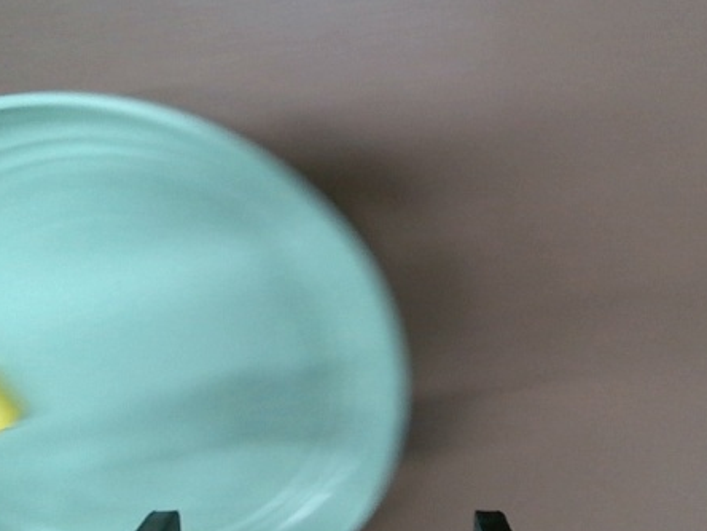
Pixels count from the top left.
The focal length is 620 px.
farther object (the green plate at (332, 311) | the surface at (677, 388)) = surface at (677, 388)
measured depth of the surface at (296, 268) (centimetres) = 21
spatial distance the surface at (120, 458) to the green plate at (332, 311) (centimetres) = 10
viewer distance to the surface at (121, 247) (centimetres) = 21
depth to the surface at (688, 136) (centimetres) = 22
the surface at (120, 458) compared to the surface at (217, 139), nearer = surface at (217, 139)
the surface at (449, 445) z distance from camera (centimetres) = 25
